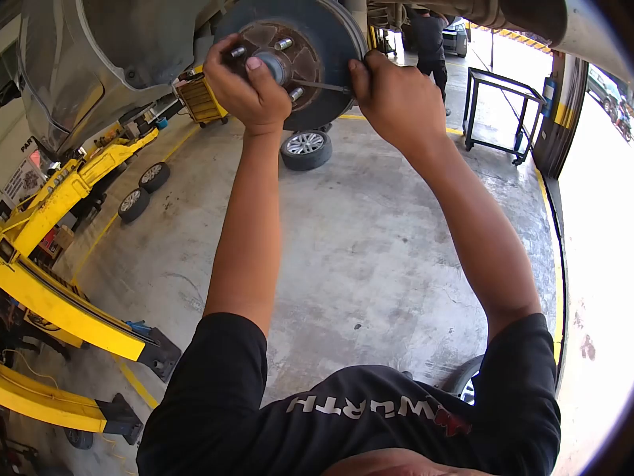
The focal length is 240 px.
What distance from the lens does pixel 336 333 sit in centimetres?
147.0

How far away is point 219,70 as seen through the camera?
0.639ft

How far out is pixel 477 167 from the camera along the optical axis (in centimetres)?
196.5

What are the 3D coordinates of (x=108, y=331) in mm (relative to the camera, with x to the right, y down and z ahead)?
(-1186, 555, 937)

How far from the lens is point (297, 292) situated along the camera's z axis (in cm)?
171.0

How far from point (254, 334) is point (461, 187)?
0.965 feet

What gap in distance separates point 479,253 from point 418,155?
0.451 ft

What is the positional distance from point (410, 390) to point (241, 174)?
39.3cm

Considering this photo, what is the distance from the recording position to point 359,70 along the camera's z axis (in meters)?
0.22

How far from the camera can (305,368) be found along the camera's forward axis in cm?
137.7

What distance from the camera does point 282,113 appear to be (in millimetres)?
268

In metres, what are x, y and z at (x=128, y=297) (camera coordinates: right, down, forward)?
(-1.771, 0.584, 1.740)

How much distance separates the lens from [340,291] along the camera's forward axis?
164.9 cm

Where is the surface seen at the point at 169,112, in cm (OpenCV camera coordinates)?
(-347.3, -303.6, 447.4)

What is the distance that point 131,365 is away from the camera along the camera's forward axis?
1335 mm

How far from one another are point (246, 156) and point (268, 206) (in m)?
0.07
